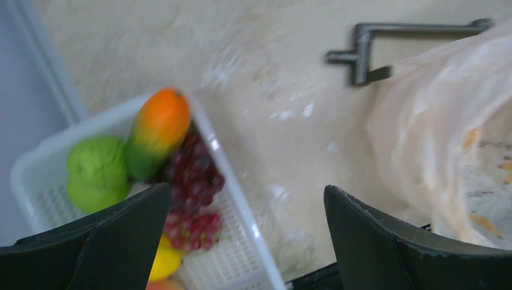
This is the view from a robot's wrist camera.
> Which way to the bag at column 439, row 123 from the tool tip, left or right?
Pretty sure it's right.
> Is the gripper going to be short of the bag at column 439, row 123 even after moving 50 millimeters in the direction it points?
yes
